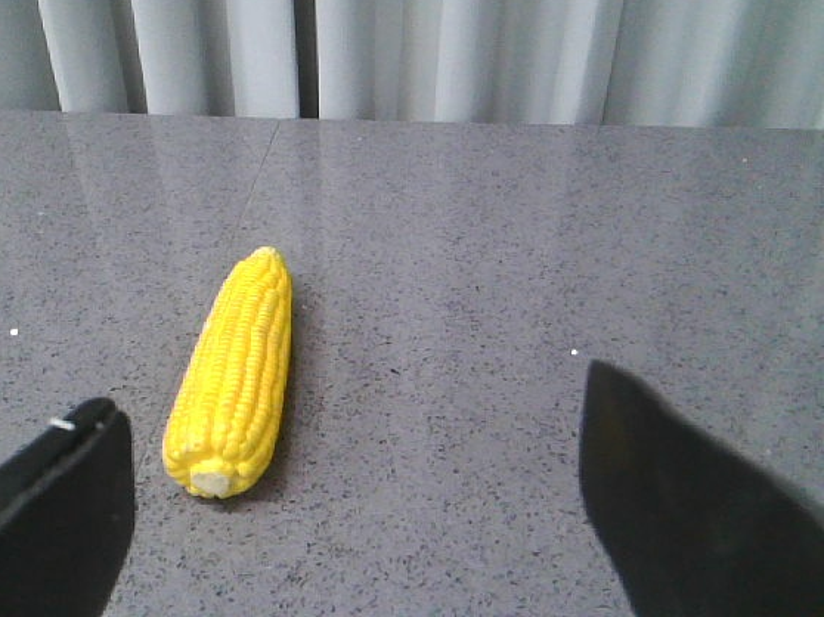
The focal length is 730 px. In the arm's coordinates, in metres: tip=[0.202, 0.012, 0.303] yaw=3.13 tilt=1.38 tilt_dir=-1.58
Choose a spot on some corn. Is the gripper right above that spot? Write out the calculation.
Corn: pixel (235, 371)
Where the gripper would land: below the picture
Error right in the picture ~ -0.064 m
Error up in the picture ~ 0.182 m
Picture right, in the arm's axes = (cos(yaw), sin(yaw)) = (cos(3.13), sin(3.13)) = (-1.000, 0.012)
Picture up, in the arm's axes = (-sin(yaw), cos(yaw)) = (-0.012, -1.000)
Move = error right * picture right + error up * picture up = -0.064 * (-1.000, 0.012) + 0.182 * (-0.012, -1.000) = (0.062, -0.183) m
Target = tip + move = (0.202, 0.012) + (0.062, -0.183) = (0.264, -0.171) m
Length of the move = sqrt(0.062**2 + (-0.183)**2) = 0.193 m
Lined up (within 0.02 m)? 0.193 >= 0.02, so no
